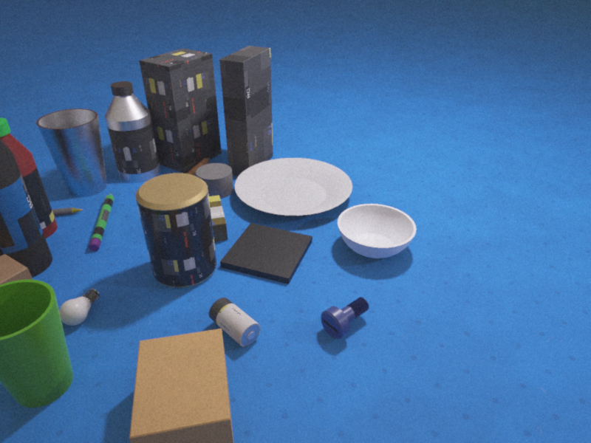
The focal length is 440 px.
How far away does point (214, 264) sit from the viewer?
51.6 centimetres

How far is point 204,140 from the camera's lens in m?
0.740

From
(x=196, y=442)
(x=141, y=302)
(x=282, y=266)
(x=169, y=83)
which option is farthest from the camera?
(x=169, y=83)

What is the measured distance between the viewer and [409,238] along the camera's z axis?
1.711ft

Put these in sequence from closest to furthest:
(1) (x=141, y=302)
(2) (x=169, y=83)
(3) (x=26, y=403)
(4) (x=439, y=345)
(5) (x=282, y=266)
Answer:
1. (3) (x=26, y=403)
2. (4) (x=439, y=345)
3. (1) (x=141, y=302)
4. (5) (x=282, y=266)
5. (2) (x=169, y=83)

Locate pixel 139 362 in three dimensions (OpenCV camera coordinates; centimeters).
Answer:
(-12.4, 11.3, 35.4)

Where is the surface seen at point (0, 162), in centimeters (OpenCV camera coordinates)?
(-29.5, -5.9, 44.4)

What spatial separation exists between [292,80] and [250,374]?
0.905m

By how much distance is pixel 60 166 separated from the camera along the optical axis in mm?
631

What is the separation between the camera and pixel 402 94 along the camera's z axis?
107.1cm

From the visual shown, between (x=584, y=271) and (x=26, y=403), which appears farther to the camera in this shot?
(x=584, y=271)

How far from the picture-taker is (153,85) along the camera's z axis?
26.23 inches

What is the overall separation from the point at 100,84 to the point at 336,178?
0.756m

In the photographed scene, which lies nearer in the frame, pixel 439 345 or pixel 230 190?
pixel 439 345

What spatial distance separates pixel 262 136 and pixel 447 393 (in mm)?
477

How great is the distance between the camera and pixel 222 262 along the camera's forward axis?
0.523m

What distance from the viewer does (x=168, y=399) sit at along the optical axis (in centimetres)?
32.7

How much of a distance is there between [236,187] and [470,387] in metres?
0.402

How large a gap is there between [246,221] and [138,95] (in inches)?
24.06

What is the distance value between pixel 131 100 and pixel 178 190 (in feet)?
0.866

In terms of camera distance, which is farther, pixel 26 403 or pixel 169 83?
pixel 169 83

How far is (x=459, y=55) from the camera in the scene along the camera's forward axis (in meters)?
1.393

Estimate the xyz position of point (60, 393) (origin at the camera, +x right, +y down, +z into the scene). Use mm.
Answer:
(-202, 148, 382)
